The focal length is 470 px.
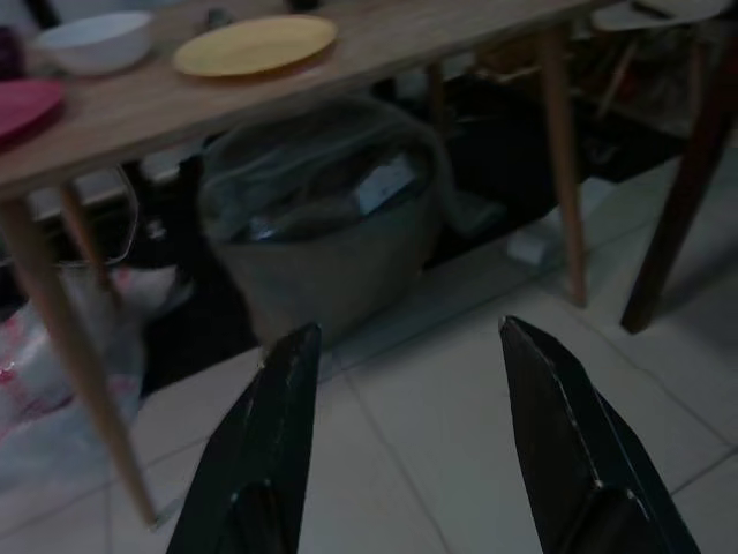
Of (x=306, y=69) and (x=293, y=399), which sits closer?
(x=293, y=399)

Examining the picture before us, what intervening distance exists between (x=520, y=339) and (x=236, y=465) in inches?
2.35

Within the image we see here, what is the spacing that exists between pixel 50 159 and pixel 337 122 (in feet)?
2.02

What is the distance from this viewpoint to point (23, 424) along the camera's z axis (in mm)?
908

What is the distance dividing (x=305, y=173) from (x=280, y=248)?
15.2 centimetres

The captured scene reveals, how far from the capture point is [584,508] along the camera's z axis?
0.07 m

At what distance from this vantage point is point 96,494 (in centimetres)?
89.5

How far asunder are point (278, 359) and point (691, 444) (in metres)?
0.99

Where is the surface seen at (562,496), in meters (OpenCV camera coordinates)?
(0.031, 0.035, 0.075)

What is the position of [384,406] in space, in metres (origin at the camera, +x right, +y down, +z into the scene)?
(0.025, 0.267, 0.961)

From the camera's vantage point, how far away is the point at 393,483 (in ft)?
2.78

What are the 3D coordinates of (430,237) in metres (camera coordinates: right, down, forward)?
(0.126, -0.084, 1.014)

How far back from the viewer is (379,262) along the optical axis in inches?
35.81

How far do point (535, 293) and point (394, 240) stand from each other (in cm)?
43.8

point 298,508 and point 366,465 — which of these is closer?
point 298,508

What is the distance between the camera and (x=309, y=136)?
956 mm

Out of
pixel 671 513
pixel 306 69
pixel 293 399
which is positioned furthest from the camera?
pixel 306 69

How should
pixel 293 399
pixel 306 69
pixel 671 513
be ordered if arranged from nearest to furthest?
pixel 671 513, pixel 293 399, pixel 306 69

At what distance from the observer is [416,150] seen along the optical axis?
0.92m

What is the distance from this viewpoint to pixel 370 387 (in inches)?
39.41

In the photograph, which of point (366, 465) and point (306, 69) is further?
point (366, 465)

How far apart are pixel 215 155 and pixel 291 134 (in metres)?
0.16

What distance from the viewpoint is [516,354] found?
99 mm
